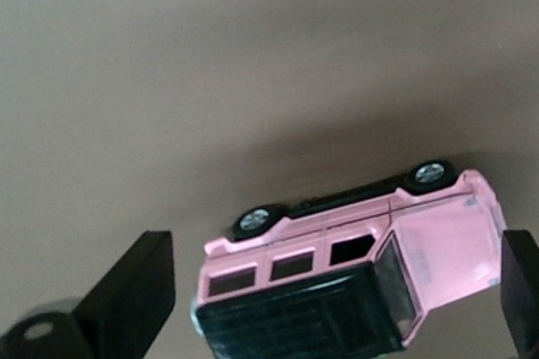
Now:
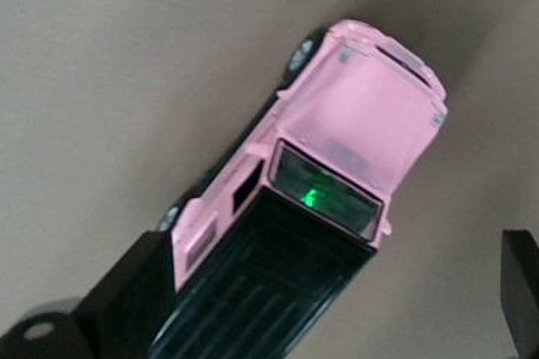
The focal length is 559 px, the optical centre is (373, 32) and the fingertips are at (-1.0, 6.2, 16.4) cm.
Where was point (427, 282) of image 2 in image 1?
out of view
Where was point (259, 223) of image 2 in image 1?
[350, 284]
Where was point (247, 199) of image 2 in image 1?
[350, 262]
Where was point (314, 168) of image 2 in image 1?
[398, 264]
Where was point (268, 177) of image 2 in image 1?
[375, 256]
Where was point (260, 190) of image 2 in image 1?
[365, 263]
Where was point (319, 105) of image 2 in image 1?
[430, 226]
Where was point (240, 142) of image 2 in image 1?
[350, 199]
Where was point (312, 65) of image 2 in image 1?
[440, 193]
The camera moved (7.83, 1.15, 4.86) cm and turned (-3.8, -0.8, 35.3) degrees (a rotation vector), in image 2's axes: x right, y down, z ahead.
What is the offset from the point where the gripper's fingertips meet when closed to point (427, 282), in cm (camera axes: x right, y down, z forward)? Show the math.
Match in image 1: out of view, so can't triangulate
Depth by eye ≈ 23.7 cm
Right of the camera = (x - centre x) · depth / focal length = (427 - 373) · 23.7 / 559 = 2.3 cm
Down from the camera = (y - centre y) · depth / focal length = (282 - 32) · 23.7 / 559 = 10.6 cm
From the fingertips = (right, down, depth) - fingertips = (2.3, 10.6, 23.7) - (-1.0, 6.2, 16.4) = (3.3, 4.4, 7.3) cm
Would the fingertips close on that exact spot? no
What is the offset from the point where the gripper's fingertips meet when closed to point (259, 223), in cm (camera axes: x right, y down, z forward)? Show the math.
Match in image 1: (350, 284)
Lens distortion: small
Corrected for the turn = (350, 284) rotated by (3.8, 0.8, -35.3) degrees = (493, 209)
Disparity in x = 493 - 259 = 234 px
Pixels from centre = 493 - 373 = 120 px
Depth = (focal length · move right - pixels from centre · move ahead) / disparity = (559 · 7.83 - 120 · 4.86) / 234 = (4376.97 - 583.2) / 234 = 3793.77 / 234 = 16.2 cm
Right of the camera = (x - centre x) · depth / focal length = (259 - 373) · 16.2 / 559 = -3.3 cm
Down from the camera = (y - centre y) · depth / focal length = (223 - 32) · 16.2 / 559 = 5.5 cm
From the fingertips = (right, down, depth) - fingertips = (-3.3, 5.5, 16.2) - (-1.0, 6.2, 16.4) = (-2.3, -0.7, -0.2) cm
Would the fingertips close on that exact spot? maybe
